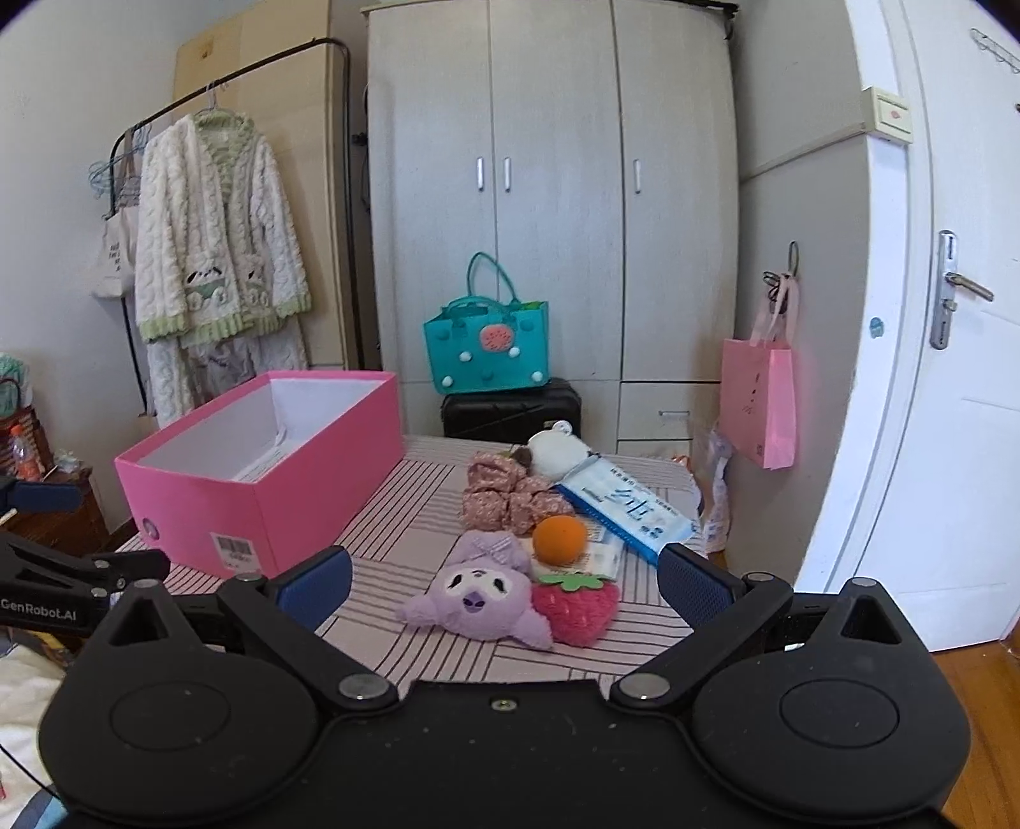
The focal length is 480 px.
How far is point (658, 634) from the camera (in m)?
0.32
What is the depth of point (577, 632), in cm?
30.4
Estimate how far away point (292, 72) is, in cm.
106.9
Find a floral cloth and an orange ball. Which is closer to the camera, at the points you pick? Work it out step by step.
Floral cloth: pixel (507, 498), depth ≈ 41.5 cm
Orange ball: pixel (560, 539), depth ≈ 36.9 cm
Depths: 36.9 < 41.5
Closer to the camera: orange ball
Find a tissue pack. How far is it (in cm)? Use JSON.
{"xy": [628, 511], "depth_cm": 42.5}
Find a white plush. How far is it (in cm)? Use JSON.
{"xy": [561, 450], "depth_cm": 48.0}
